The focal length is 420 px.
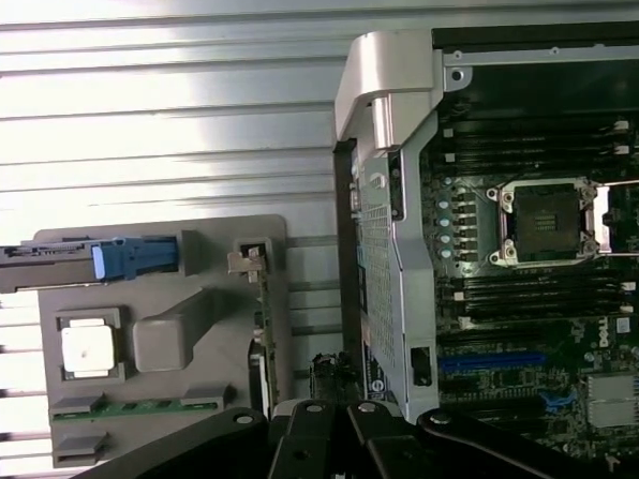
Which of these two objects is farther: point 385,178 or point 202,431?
point 385,178

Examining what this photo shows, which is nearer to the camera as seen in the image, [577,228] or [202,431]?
[202,431]

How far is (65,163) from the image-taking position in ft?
1.206

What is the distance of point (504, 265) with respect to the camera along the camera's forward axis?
0.365 meters

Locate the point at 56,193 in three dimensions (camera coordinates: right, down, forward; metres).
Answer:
(-0.233, -0.041, 0.368)

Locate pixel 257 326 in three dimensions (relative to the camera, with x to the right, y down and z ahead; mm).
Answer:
(-45, 63, 305)

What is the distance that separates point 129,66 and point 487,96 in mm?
296

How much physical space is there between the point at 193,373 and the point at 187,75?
0.262 m

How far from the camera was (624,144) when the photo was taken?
35.6cm

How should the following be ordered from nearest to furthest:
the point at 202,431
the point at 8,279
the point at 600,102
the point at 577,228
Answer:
1. the point at 202,431
2. the point at 8,279
3. the point at 600,102
4. the point at 577,228

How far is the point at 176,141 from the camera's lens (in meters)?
0.370

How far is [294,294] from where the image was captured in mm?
377

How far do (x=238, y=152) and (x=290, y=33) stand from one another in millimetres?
113

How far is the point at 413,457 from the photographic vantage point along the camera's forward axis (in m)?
0.082

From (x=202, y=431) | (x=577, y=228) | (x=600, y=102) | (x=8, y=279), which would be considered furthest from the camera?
(x=577, y=228)

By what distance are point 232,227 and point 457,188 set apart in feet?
0.645

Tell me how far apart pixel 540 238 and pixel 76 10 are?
0.449 meters

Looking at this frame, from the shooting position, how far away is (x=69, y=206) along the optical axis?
36.8 centimetres

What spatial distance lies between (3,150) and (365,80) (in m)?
0.338

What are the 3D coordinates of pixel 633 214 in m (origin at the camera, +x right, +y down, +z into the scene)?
(0.275, -0.022, 0.370)

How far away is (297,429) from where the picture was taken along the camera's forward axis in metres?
0.095

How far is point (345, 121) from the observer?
10.59 inches
